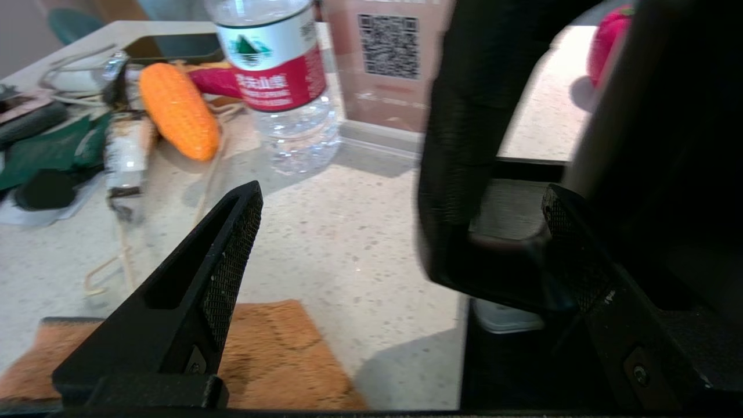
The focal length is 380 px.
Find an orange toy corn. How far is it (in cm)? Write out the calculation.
Location: (176, 108)
Edges: (156, 126), (201, 98)
Span in the image = √((201 - 156)² + (126 - 98)²) = 53 px
Physical span ≈ 4.5 cm
Distance = focal length · physical span / span in the image = 380 · 4.5 / 53 = 32.3 cm
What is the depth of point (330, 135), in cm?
29.7
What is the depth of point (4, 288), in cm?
25.5
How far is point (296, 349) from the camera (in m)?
0.182
